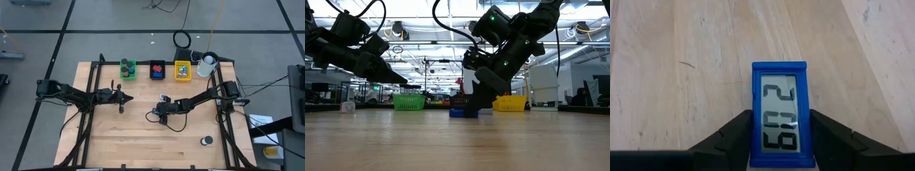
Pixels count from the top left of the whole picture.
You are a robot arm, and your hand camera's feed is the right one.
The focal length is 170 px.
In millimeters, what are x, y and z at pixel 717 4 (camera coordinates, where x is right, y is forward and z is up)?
(-38, 143, 68)

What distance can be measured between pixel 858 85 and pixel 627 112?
0.159m

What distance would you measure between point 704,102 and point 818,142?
76mm

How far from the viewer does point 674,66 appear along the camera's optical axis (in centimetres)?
12.5

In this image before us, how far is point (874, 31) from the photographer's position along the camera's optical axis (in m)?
0.134

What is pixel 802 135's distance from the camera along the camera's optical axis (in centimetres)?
9.4

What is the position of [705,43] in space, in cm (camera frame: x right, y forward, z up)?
(-4.3, 13.1, 3.2)

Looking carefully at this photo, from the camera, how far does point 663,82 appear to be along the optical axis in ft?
0.395

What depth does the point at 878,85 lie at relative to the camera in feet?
0.390

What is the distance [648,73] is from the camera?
0.403 ft

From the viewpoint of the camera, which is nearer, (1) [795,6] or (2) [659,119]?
(2) [659,119]

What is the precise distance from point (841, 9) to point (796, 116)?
0.336 ft

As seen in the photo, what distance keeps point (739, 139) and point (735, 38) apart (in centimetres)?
8.5

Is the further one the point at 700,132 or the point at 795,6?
the point at 795,6

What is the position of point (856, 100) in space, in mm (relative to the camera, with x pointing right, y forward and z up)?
(64, 116, -10)

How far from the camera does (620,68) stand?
12.4 cm

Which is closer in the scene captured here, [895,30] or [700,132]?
[700,132]

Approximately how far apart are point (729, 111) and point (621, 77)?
84 mm

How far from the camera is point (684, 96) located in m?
0.117

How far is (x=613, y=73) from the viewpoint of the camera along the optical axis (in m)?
0.123

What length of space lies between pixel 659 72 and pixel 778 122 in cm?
9.3
